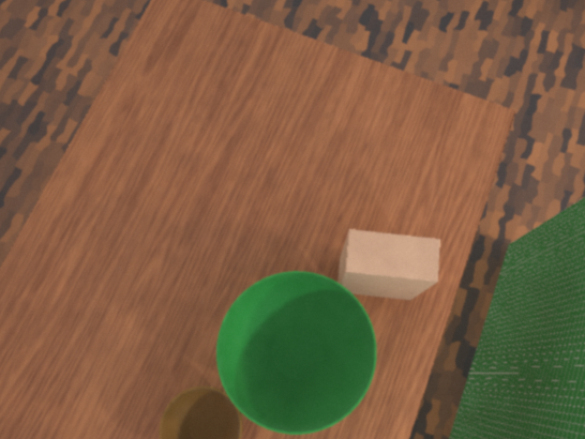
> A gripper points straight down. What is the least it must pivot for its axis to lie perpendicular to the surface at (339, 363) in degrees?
40
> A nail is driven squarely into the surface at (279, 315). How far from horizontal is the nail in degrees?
52
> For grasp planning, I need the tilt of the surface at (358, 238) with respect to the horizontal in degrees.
0
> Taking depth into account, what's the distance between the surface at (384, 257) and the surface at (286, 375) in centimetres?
29
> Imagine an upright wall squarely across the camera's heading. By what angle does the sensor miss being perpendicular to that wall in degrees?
18
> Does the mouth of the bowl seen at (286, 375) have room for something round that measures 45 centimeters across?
no
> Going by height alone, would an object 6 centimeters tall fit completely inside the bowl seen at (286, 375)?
yes
